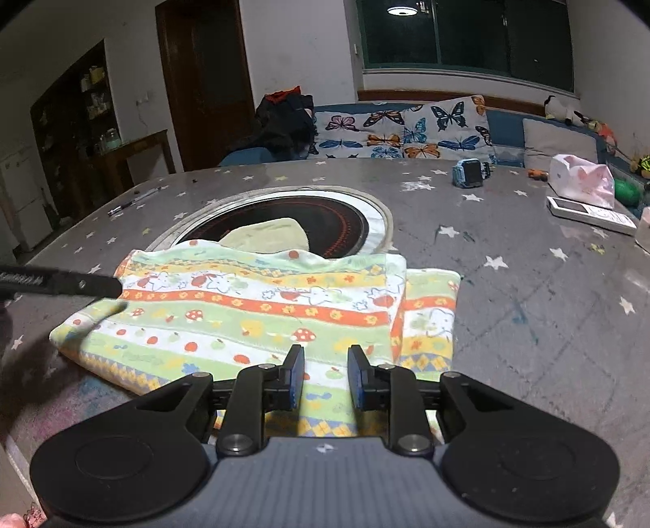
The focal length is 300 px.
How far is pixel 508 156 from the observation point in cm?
159.8

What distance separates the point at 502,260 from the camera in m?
0.25

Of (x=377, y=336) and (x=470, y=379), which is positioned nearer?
(x=470, y=379)

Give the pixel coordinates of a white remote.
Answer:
[589, 211]

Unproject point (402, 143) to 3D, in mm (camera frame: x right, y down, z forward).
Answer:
(487, -852, 1698)

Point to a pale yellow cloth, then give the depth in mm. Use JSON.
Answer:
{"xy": [267, 236], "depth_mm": 311}

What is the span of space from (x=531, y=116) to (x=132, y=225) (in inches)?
90.35

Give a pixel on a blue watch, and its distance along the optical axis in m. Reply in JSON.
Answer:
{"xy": [471, 172], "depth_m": 0.396}

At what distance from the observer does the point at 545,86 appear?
1.69 meters

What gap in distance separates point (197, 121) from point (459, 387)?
114.29 inches

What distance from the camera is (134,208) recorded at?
542 mm

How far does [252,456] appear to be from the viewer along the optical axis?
0.169 ft

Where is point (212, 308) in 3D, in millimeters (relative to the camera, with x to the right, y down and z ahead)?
(-79, 20, 206)

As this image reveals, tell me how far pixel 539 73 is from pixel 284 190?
9.776 feet

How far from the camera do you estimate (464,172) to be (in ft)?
1.29

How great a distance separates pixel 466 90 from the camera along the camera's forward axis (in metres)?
1.92

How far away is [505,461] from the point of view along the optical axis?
0.138ft

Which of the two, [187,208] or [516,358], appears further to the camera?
[187,208]

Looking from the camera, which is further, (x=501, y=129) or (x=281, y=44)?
(x=281, y=44)

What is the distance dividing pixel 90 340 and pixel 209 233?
8.81 inches

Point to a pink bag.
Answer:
[581,178]
